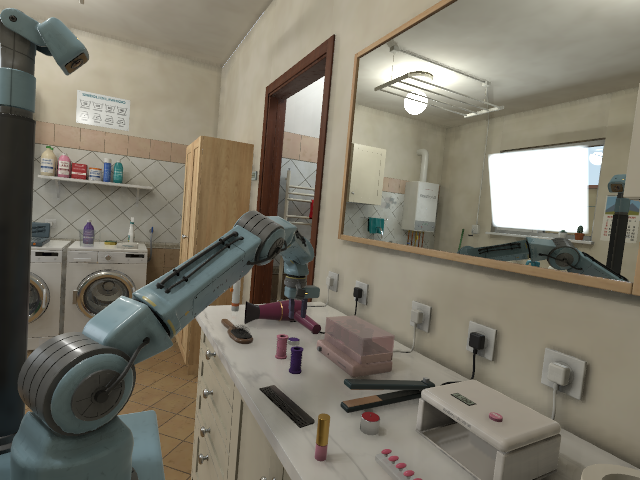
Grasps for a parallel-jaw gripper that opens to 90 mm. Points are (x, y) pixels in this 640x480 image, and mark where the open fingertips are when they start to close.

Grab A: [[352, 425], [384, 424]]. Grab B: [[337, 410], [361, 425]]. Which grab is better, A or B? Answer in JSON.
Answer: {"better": "A", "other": "finger_hits_object"}

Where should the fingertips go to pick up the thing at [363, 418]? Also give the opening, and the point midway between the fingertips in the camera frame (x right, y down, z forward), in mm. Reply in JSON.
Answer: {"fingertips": [[355, 424], [384, 430]], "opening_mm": 58, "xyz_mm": [98, 371, 727]}

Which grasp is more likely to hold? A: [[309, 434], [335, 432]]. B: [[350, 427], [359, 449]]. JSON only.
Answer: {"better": "A", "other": "misses"}

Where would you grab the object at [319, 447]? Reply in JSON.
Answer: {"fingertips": [[310, 432], [334, 435]]}

